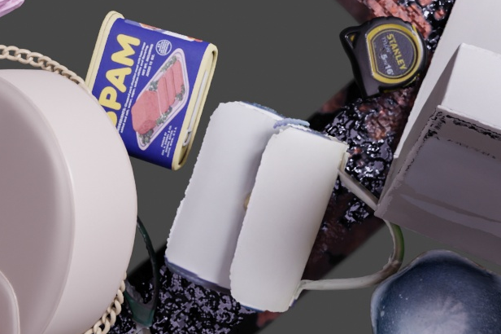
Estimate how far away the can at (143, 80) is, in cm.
63.0
